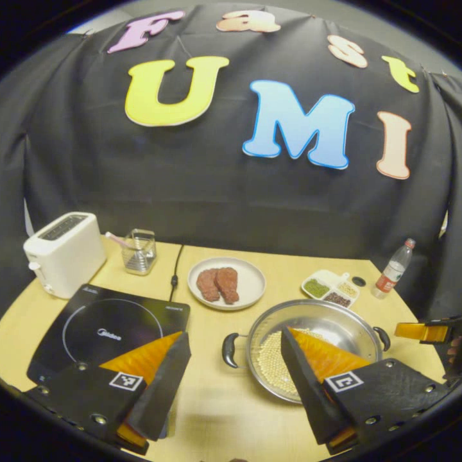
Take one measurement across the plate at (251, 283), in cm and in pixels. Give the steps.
Actual size ≈ 22.4 cm
Opposite edges: (187, 283), (265, 283)
Size in pixels = 265 - 187 = 78 px
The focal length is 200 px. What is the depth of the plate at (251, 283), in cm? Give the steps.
Distance from the camera = focal length * actual size / size in pixels = 200 * 22.4 / 78 = 57.4 cm
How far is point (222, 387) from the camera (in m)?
0.285
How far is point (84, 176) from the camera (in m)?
0.606
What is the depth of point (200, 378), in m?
0.299
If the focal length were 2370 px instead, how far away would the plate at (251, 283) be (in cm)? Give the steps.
Distance from the camera = focal length * actual size / size in pixels = 2370 * 22.4 / 78 = 680.6 cm
